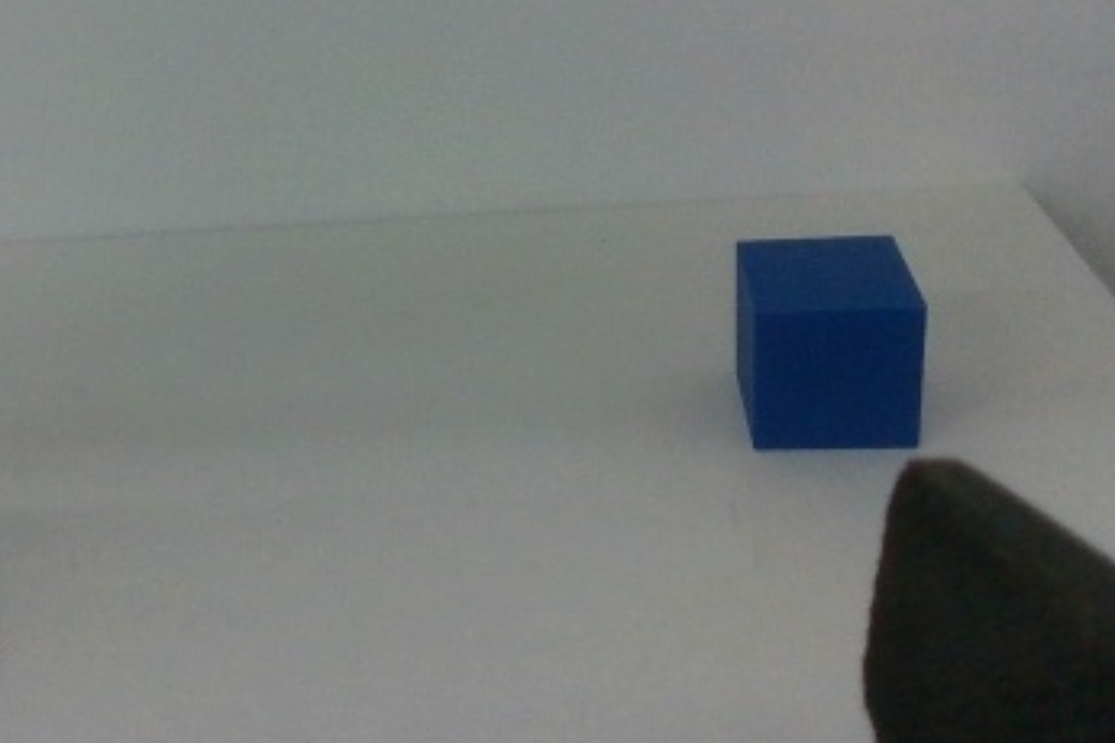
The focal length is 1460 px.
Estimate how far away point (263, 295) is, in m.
0.601
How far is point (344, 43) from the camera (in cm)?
63.8
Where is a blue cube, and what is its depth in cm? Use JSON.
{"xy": [825, 344], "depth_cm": 44.7}
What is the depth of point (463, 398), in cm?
51.2
